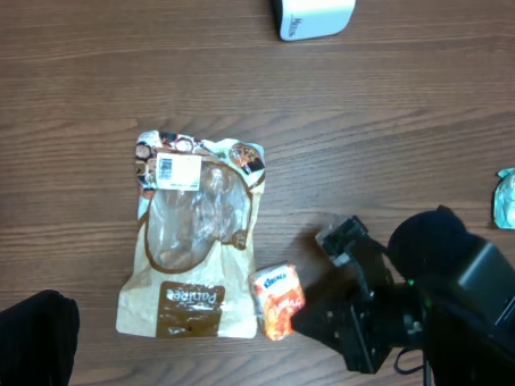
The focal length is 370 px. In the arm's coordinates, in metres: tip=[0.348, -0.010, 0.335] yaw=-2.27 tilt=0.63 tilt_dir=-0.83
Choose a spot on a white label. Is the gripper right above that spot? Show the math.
White label: at (177, 171)
Where the gripper would land: (222, 260)
Error right in the image ≈ -0.052 m
Error up in the image ≈ 0.096 m
Image right, in the arm's axes = (cos(yaw), sin(yaw)) = (cos(-2.27), sin(-2.27)) = (-0.644, -0.765)
Image up, in the arm's axes = (-sin(yaw), cos(yaw)) = (0.765, -0.644)
Move = error right × image right + error up × image up = -0.052 × (-0.644, -0.765) + 0.096 × (0.765, -0.644) = (0.107, -0.022) m
New position = tip + move = (0.348, -0.010) + (0.107, -0.022) = (0.455, -0.032) m
Length of the move = √(0.107² + (-0.022)²) = 0.109 m
Lined up (within 0.02 m)? 0.109 ≥ 0.02, so no
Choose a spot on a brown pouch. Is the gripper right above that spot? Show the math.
Brown pouch: at (191, 244)
Where the gripper would land: (222, 260)
Error right in the image ≈ -0.035 m
Error up in the image ≈ 0.016 m
Image right, in the arm's axes = (cos(yaw), sin(yaw)) = (cos(-2.27), sin(-2.27)) = (-0.644, -0.765)
Image up, in the arm's axes = (-sin(yaw), cos(yaw)) = (0.765, -0.644)
Move = error right × image right + error up × image up = -0.035 × (-0.644, -0.765) + 0.016 × (0.765, -0.644) = (0.035, 0.016) m
New position = tip + move = (0.348, -0.010) + (0.035, 0.016) = (0.383, 0.006) m
Length of the move = √(0.035² + 0.016²) = 0.038 m
Lined up (within 0.02 m)? 0.038 ≥ 0.02, so no
